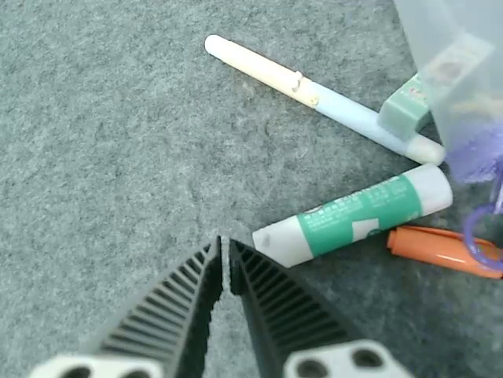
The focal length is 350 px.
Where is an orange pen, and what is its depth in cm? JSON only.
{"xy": [432, 246], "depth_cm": 14.4}
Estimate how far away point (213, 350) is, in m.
0.160
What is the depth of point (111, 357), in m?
0.075
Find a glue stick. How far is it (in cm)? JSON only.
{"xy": [413, 194], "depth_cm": 14.5}
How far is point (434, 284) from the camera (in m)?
0.148
